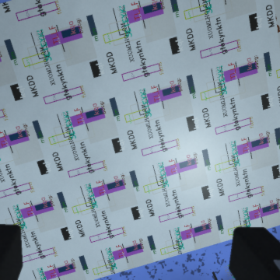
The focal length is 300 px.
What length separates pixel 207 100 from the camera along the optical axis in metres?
0.221

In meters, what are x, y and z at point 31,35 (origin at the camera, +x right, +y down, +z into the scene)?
(-0.069, -0.067, 0.187)

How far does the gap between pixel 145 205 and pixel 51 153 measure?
8.0 cm

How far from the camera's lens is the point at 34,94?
195 millimetres

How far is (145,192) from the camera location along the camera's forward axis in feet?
0.746

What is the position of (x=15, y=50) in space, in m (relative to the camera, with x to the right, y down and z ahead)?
(-0.080, -0.058, 0.187)

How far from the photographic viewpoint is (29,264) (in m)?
0.223

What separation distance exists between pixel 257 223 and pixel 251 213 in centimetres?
1.1

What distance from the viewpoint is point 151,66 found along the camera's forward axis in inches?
8.16

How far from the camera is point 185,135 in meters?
0.223

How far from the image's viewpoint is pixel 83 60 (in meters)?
0.197

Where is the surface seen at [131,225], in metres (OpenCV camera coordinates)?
(-0.007, 0.065, 0.232)

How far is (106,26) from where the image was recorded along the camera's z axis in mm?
195

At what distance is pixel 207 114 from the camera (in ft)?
0.732
